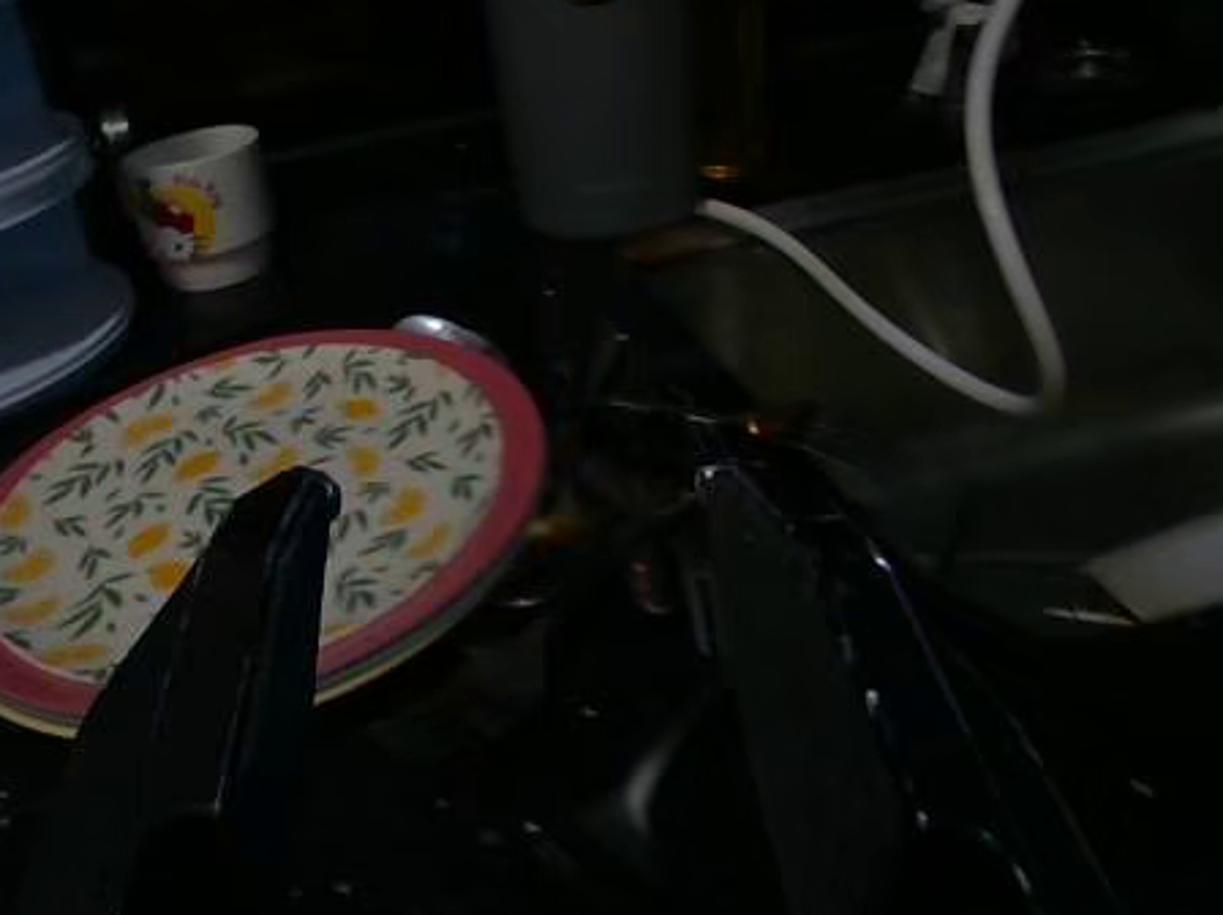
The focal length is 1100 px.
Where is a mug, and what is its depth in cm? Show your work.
Pixel: (208, 202)
Edge pixels: (136, 223), (267, 198)
Apparent span = sqrt((267 - 136)^2 + (223 - 198)^2) = 133 px
Real span: about 7.8 cm
Depth = focal length * real span / apparent span = 1100 * 7.8 / 133 = 64.5 cm
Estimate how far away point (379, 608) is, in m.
0.31
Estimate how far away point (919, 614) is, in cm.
8.0
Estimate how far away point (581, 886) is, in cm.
24.7
